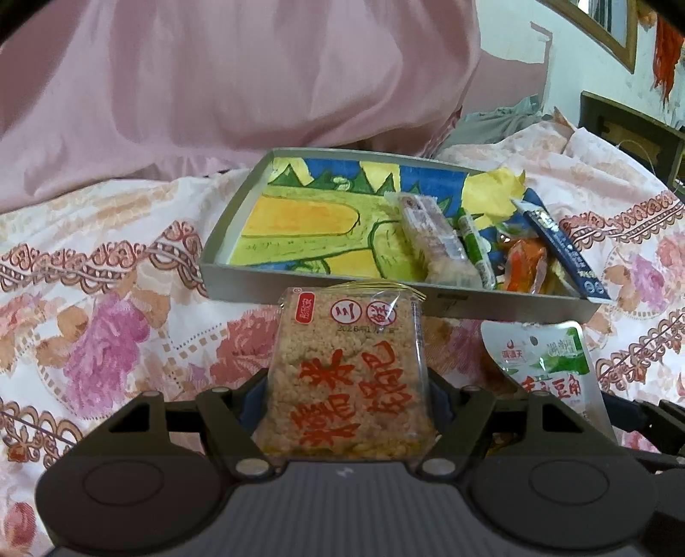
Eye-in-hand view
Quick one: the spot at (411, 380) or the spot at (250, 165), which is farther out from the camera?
The spot at (250, 165)
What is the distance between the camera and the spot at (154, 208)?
About 29.1 cm
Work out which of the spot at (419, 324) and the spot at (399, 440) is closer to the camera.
The spot at (399, 440)
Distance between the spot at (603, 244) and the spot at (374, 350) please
About 35.0 cm
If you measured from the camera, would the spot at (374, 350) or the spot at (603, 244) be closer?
The spot at (374, 350)
